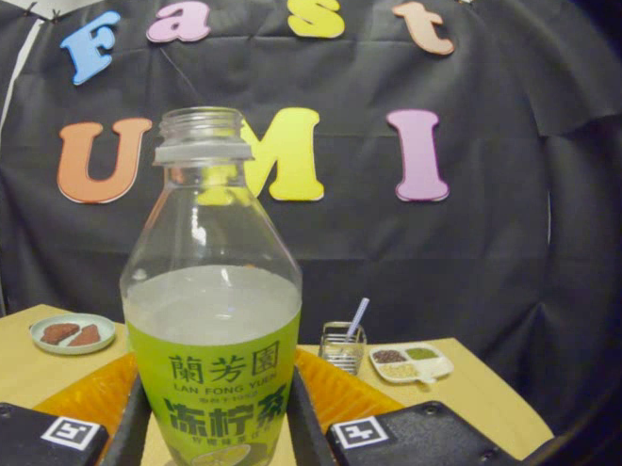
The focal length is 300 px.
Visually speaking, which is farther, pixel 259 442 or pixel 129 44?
pixel 129 44

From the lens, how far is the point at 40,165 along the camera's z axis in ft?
2.120

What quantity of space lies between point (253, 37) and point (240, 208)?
0.923m

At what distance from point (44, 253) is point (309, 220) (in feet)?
2.634

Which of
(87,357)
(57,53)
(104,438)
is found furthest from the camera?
(57,53)

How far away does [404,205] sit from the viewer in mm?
781

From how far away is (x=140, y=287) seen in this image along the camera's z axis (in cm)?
8.3

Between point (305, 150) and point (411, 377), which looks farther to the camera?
point (305, 150)

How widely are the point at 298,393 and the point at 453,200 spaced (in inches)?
31.60

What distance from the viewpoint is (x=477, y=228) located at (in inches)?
30.27

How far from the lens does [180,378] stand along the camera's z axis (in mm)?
80

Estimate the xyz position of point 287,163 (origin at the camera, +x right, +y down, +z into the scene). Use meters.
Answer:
(-0.054, -0.206, 0.769)

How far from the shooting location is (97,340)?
0.478 meters

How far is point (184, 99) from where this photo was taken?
0.721 metres

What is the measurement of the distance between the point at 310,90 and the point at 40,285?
1084 millimetres

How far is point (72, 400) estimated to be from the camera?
0.216ft

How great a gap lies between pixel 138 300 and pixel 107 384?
5.1cm

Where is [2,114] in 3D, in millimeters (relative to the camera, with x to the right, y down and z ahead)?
(-1050, -513, 564)

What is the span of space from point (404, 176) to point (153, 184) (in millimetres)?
675

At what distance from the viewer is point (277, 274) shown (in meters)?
0.097

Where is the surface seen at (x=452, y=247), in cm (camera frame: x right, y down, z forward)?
(40.2, 4.5, 77.5)

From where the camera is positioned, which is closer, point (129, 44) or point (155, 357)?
point (155, 357)

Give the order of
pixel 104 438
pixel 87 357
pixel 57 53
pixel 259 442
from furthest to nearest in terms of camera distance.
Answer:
pixel 57 53, pixel 87 357, pixel 259 442, pixel 104 438
